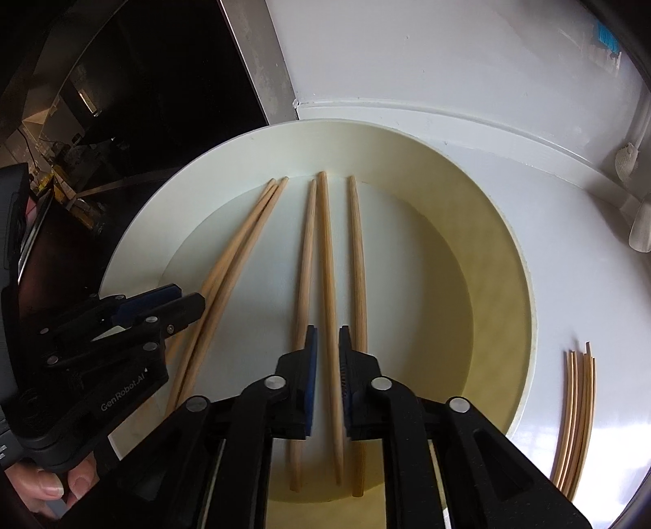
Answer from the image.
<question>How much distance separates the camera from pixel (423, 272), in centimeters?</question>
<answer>Roughly 16.1cm</answer>
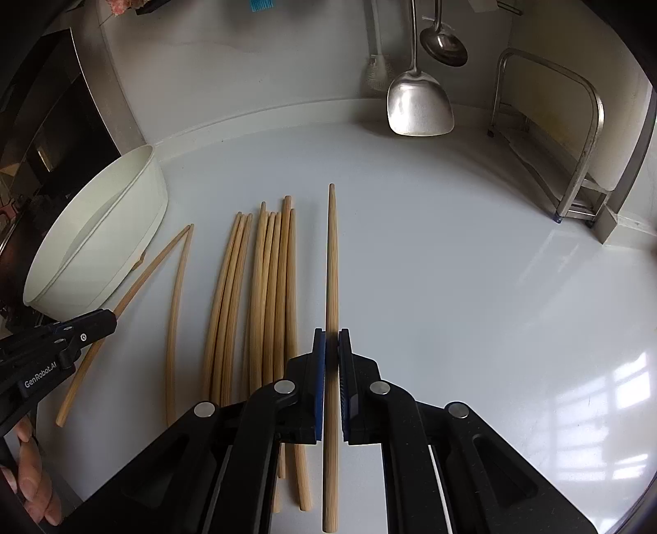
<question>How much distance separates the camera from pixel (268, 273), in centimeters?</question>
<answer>Roughly 19.2cm</answer>
